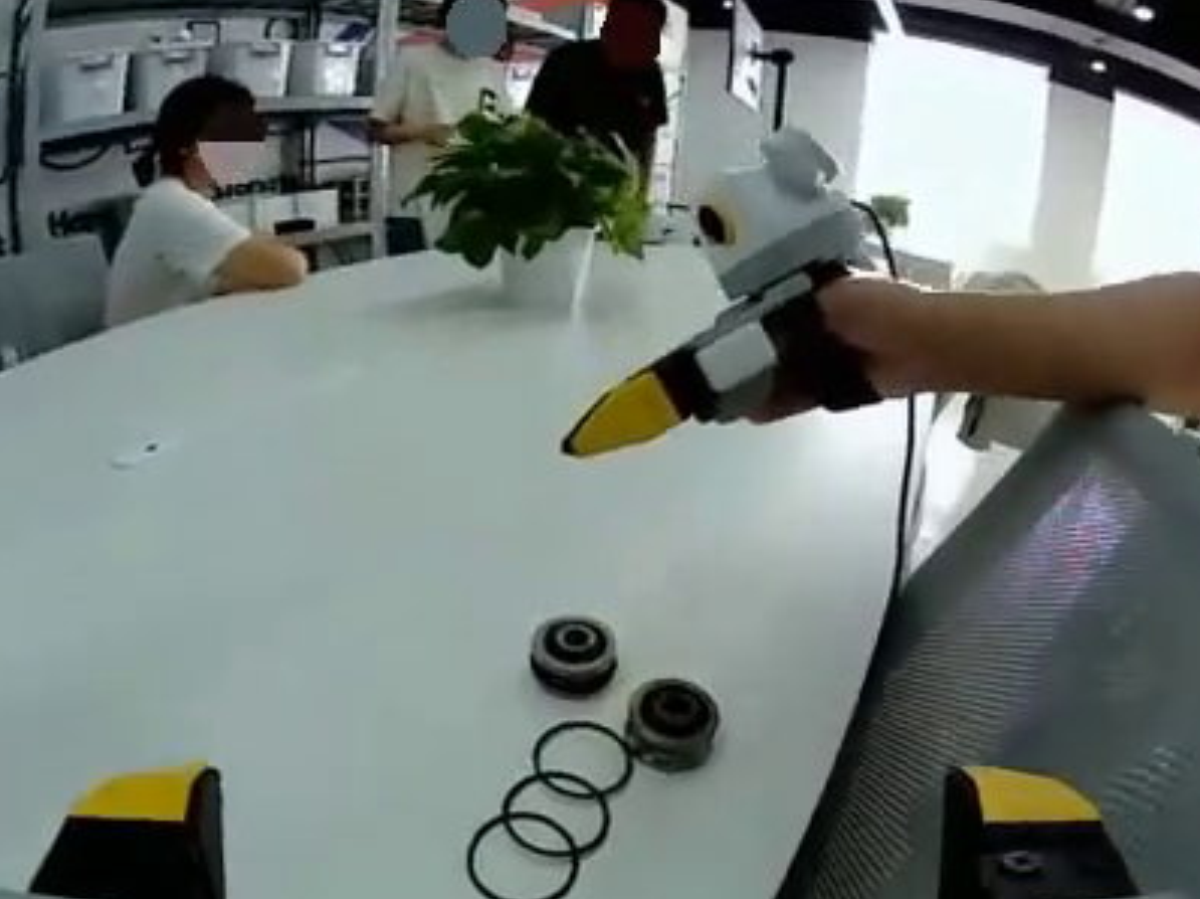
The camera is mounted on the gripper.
- What gripper opening do I need for the wheel located at [577, 656]? Answer in cm.
- Roughly 4.0 centimetres.
- I'd like the distance from the camera to the wheel located at [577, 656]. Answer in cm.
- Roughly 29.8 centimetres.
- camera to the potted plant located at [526, 203] distance pls
Answer in cm.
- Roughly 86.3 centimetres.
